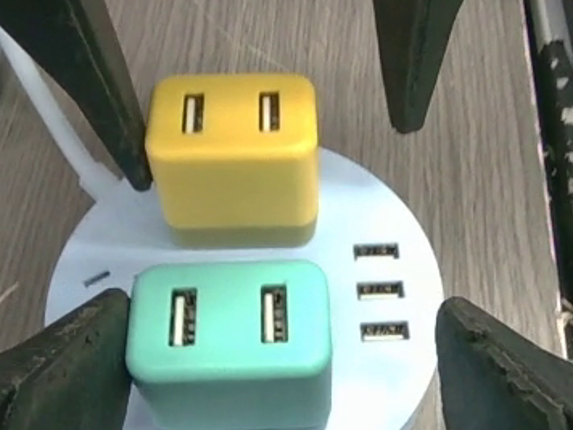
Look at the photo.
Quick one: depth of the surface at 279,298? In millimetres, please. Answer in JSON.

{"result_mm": 137}

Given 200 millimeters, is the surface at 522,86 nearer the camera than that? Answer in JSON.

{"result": false}

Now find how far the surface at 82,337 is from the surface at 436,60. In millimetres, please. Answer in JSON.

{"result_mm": 100}

